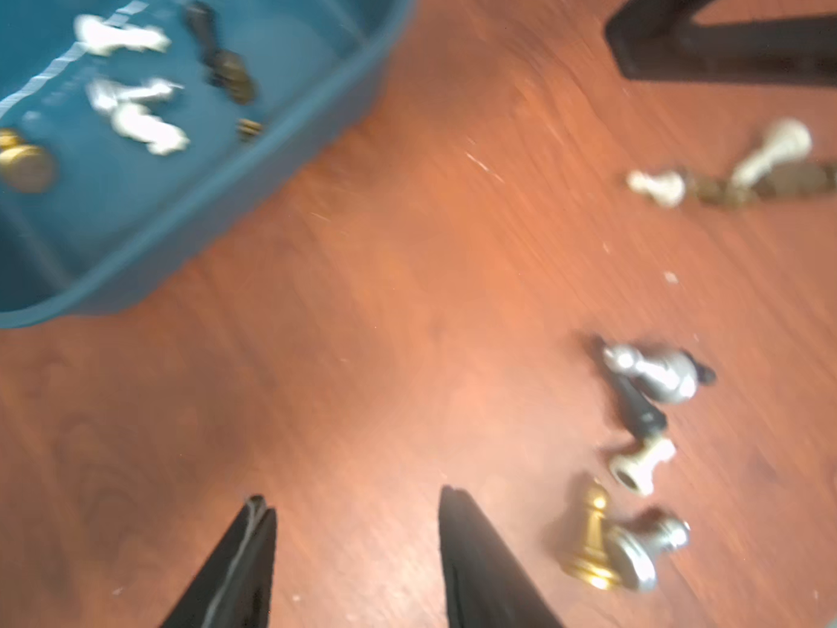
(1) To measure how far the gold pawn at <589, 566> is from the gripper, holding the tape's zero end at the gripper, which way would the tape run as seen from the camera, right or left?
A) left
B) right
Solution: B
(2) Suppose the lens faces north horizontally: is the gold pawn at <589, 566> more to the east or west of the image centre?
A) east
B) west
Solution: A
